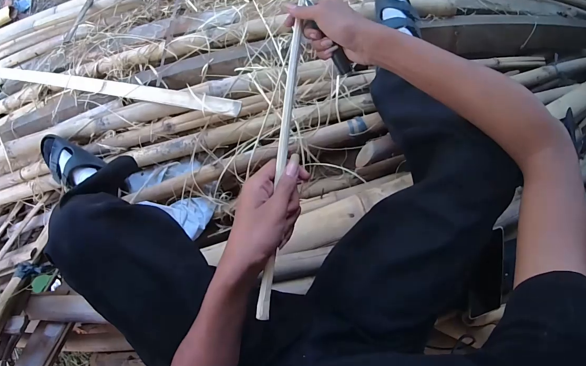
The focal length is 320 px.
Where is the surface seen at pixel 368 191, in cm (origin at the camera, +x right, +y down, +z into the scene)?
(14.4, 1.7, 60.5)

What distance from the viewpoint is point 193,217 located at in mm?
713

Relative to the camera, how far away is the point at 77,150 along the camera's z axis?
63.6 cm

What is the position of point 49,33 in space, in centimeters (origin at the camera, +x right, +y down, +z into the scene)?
(-90.4, -56.4, 86.0)

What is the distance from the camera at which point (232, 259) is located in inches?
12.59

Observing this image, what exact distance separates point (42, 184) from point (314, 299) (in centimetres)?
79.8

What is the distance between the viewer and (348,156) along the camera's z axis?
77.8 cm

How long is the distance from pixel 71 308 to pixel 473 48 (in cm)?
117.2

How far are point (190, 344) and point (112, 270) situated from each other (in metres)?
0.13

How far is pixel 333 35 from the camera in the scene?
0.35 meters

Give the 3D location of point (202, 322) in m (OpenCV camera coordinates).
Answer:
(-0.097, 0.159, 0.330)

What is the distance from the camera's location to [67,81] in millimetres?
726

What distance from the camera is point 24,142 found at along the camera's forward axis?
0.65 meters

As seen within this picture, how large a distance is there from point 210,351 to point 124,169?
1.432 feet

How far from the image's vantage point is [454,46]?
30.54 inches

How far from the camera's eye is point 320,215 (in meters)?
0.56
